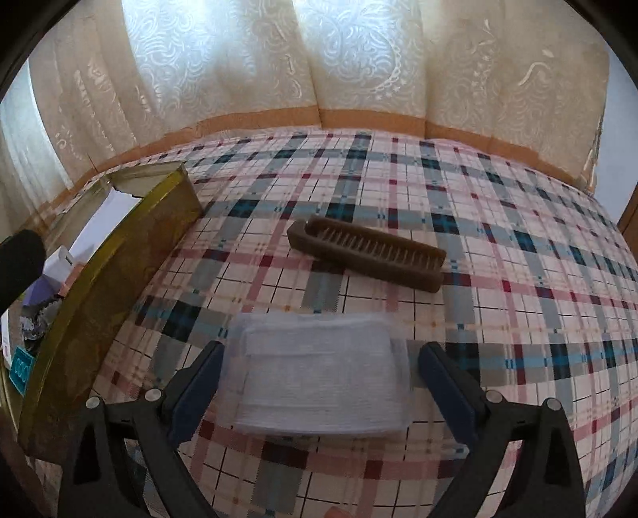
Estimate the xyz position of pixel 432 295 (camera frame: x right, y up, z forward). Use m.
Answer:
(0.065, -0.013, 0.134)

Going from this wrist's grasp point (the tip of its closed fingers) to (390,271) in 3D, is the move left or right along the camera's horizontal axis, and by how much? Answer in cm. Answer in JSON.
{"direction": "right", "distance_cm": 3.8}

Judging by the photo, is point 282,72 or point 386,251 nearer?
point 386,251

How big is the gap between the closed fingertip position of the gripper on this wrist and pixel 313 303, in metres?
0.02

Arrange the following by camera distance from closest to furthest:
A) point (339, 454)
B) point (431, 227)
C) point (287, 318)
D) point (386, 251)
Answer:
1. point (339, 454)
2. point (287, 318)
3. point (386, 251)
4. point (431, 227)

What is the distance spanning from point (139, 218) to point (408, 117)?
0.32m

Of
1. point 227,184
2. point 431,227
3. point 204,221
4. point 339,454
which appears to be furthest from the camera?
point 227,184

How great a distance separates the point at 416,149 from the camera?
25.5 centimetres

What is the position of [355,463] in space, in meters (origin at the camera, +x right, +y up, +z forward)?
(0.015, -0.084, 0.084)

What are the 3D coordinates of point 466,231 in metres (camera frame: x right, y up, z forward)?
(0.112, 0.034, 0.165)

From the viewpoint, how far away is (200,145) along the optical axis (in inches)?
12.84

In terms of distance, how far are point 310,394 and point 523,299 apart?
0.491 feet

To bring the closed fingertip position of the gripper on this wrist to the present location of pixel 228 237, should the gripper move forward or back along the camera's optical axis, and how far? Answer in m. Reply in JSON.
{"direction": "forward", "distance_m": 0.048}

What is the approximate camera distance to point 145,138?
327 mm

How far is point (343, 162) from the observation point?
23.8 cm

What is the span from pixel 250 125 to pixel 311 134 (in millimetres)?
109

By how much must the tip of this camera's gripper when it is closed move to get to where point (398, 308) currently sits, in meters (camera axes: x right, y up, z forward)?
(0.041, 0.018, 0.003)

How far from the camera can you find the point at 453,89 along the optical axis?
0.693 ft

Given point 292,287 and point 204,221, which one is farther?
point 204,221

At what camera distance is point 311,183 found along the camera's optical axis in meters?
0.21

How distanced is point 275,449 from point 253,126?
0.39 meters

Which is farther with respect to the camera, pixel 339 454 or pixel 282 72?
pixel 282 72

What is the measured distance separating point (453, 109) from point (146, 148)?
0.53 metres

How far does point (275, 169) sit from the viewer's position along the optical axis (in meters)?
0.24

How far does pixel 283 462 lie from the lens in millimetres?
86

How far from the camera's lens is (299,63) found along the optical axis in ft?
0.75

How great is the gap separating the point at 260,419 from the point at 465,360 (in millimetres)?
107
